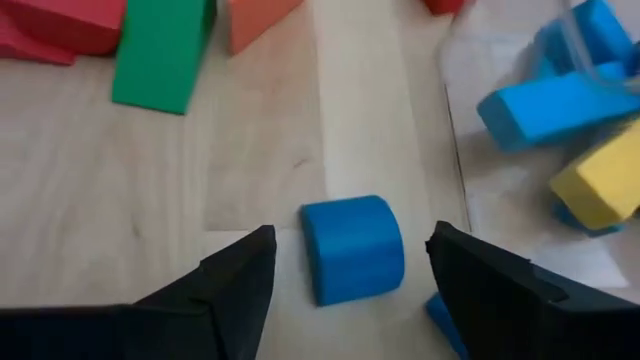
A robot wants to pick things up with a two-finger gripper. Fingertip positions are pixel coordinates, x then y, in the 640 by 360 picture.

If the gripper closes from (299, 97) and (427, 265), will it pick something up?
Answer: No

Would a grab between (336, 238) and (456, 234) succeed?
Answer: No

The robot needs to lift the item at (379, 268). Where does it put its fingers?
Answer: [[277, 260], [410, 239]]

